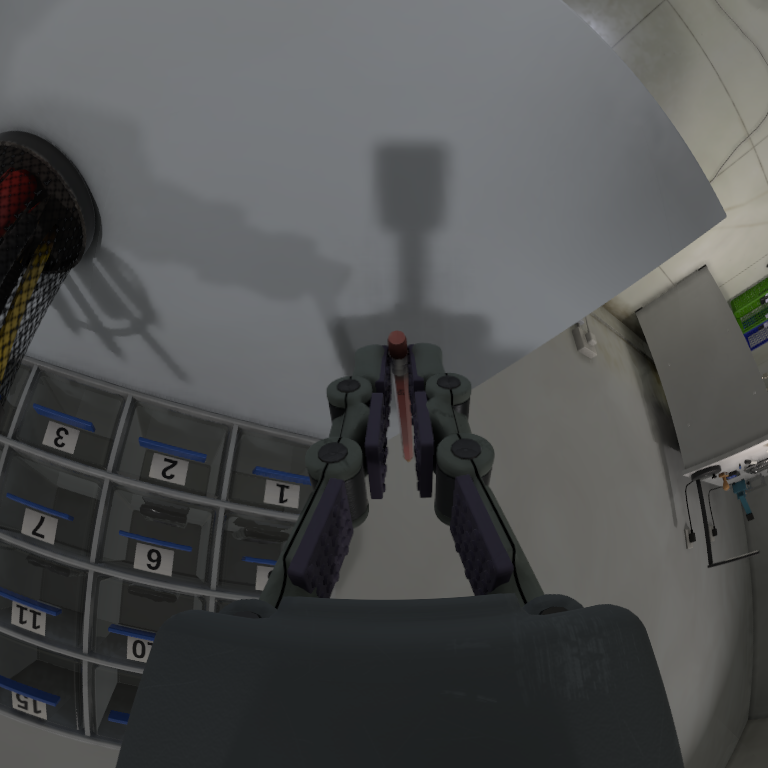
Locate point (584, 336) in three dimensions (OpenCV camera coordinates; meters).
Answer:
(0.653, -0.155, 1.116)

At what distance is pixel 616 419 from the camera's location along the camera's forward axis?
107.6 cm

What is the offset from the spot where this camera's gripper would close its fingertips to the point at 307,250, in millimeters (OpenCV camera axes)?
(-38, -60, 14)

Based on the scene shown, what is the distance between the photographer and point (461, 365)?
0.231 metres

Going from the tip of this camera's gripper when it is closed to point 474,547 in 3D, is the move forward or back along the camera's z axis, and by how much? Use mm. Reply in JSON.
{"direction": "back", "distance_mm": 64}

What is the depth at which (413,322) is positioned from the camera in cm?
19.6

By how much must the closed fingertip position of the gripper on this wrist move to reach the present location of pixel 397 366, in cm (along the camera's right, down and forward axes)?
(0.0, -1.0, 1.0)

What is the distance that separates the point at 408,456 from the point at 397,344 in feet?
0.489

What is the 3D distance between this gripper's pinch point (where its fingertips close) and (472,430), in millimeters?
596

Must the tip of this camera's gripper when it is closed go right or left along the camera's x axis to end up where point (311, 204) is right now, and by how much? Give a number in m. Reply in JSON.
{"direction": "left", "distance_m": 0.033}

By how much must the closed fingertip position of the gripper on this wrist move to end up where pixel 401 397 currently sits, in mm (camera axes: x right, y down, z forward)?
(2, 3, 38)

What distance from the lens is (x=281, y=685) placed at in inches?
1.42

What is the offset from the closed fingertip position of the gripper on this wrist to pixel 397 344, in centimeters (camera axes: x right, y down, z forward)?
(-0.1, -1.7, -0.3)

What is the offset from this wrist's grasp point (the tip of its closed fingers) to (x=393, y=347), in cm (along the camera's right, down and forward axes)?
(-0.2, -1.6, -0.1)

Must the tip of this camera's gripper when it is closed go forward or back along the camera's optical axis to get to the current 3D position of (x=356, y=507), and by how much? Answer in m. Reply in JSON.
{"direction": "back", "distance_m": 0.041}

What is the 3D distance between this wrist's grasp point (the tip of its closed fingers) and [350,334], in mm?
77

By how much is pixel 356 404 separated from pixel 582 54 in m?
0.133

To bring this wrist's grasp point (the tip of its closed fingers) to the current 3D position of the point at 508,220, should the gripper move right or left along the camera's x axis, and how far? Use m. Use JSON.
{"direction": "right", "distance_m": 0.044}

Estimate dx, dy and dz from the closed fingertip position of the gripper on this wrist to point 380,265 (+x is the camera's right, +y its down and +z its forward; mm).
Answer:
(-7, -55, 21)
